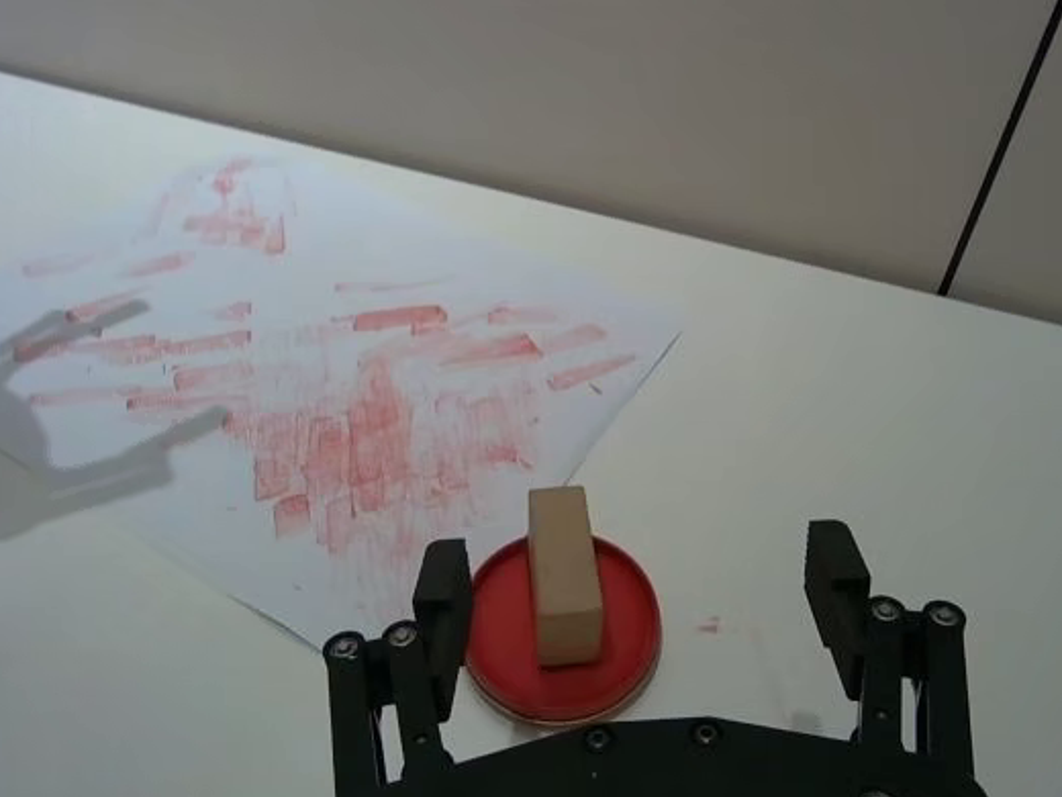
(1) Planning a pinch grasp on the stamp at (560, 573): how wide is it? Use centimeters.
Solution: 1.9 centimetres
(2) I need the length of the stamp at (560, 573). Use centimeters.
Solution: 5.3 centimetres
